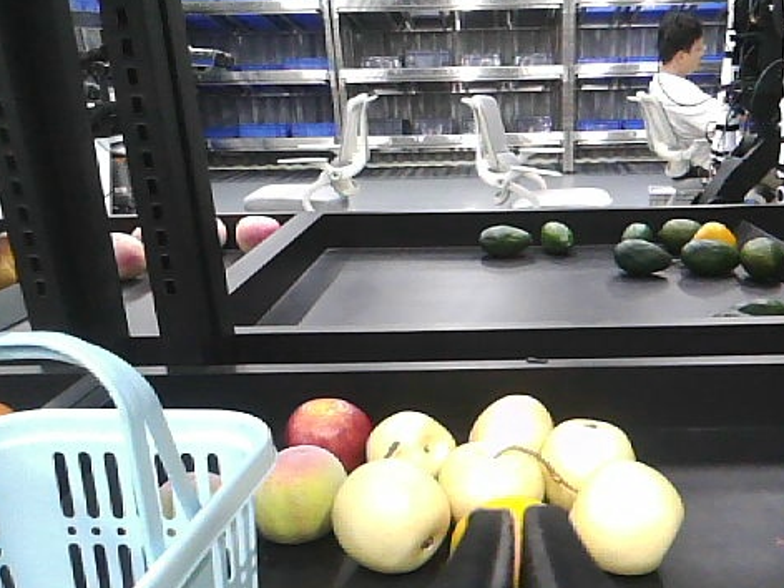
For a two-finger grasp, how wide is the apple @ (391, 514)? Roughly 83 millimetres
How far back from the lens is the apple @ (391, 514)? Roughly 581 millimetres
